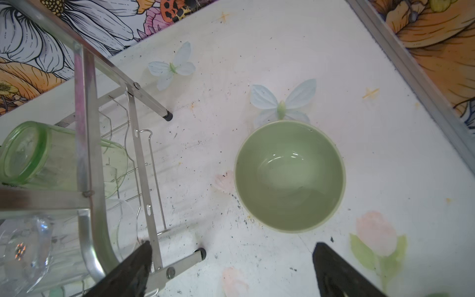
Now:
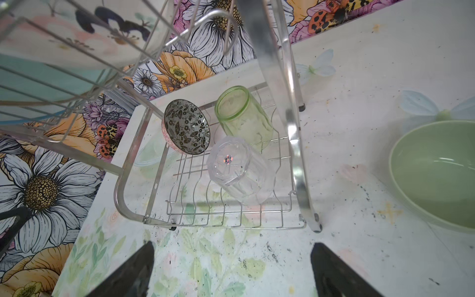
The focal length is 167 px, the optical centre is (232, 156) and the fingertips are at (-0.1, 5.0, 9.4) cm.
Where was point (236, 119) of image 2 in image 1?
[32, 177]
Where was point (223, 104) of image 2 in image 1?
[11, 156]
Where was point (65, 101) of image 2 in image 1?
out of view
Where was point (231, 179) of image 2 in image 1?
[21, 287]
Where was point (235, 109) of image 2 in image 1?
[26, 163]
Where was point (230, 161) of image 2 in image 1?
[22, 254]
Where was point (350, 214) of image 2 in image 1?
[227, 228]
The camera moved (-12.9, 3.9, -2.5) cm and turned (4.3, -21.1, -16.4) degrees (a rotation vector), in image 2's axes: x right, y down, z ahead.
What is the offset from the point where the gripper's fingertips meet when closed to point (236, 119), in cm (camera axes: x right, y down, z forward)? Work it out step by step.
Same point in image 1: (32, 177)
Lens distortion: small
Without the rotation = (32, 177) rotated by (-4.3, 21.1, 16.4) degrees = (139, 147)
Disparity in x = 139 − 236 = -97 px
Pixels from centre = 139 − 232 = -93 px
Depth = (focal length × move right − pixels from centre × move ahead) ÷ disparity = (167 × (-12.9) − (-93) × (-2.5)) ÷ (-97) = (-2154.3 − 232.5) ÷ (-97) = -2386.8 ÷ (-97) = 24.6 cm
Right of the camera ≈ 0.6 cm
Down from the camera ≈ -5.2 cm
Offset = (right, down, depth) − fingertips = (0.6, -5.2, 24.6) − (-0.1, 5.0, 9.4) = (0.7, -10.2, 15.2) cm
Is that point where the fingertips would close? no
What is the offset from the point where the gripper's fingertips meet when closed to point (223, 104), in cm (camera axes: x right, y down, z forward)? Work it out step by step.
Same point in image 1: (11, 156)
Lens distortion: small
Without the rotation = (11, 156) rotated by (-4.3, 21.1, 16.4) degrees = (133, 130)
Disparity in x = 133 − 223 = -90 px
Pixels from centre = 133 − 232 = -99 px
Depth = (focal length × move right − pixels from centre × move ahead) ÷ disparity = (167 × (-12.9) − (-99) × (-2.5)) ÷ (-90) = (-2154.3 − 247.5) ÷ (-90) = -2401.8 ÷ (-90) = 26.7 cm
Right of the camera ≈ -1.5 cm
Down from the camera ≈ -7.9 cm
Offset = (right, down, depth) − fingertips = (-1.5, -7.9, 26.7) − (-0.1, 5.0, 9.4) = (-1.4, -12.9, 17.3) cm
Is that point where the fingertips would close? no
